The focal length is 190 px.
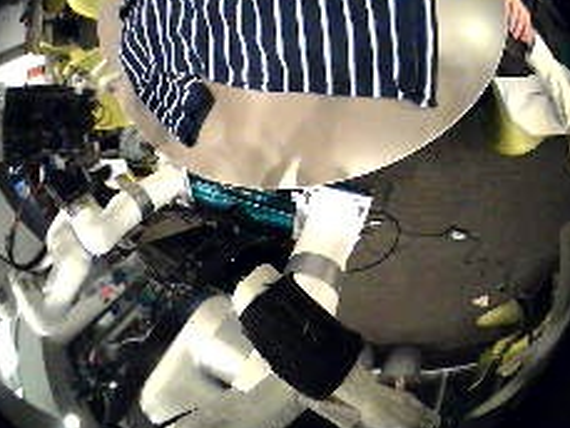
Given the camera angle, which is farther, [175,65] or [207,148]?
[207,148]

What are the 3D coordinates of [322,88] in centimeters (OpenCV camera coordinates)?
(5.1, -15.0, 19.7)

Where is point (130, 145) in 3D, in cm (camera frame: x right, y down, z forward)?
(-123.1, -50.6, 112.1)

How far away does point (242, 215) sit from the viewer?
0.496m

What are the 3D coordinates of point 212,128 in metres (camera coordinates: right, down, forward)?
(-0.126, -0.150, 0.292)

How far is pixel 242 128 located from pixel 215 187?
0.247 m

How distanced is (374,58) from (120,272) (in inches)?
227.53

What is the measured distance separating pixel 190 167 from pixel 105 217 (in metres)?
0.239

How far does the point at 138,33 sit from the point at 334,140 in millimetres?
403

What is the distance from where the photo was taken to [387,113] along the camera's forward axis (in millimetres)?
195

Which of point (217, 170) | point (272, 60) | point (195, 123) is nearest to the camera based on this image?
point (272, 60)

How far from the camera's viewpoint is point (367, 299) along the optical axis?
1.714m

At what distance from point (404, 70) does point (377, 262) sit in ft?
1.553

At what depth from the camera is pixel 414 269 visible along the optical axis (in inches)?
50.76

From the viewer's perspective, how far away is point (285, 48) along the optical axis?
17.7cm

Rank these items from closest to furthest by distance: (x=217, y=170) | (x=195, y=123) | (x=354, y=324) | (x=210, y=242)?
(x=195, y=123) → (x=217, y=170) → (x=210, y=242) → (x=354, y=324)

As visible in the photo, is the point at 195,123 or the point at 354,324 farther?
the point at 354,324

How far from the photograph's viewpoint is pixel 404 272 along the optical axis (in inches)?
52.80

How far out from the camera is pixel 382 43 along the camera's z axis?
14.3 centimetres

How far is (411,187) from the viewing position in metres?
0.954

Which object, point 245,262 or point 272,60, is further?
point 245,262

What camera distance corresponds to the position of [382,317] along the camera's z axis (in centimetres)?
181.0

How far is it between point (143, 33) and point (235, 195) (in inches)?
16.45
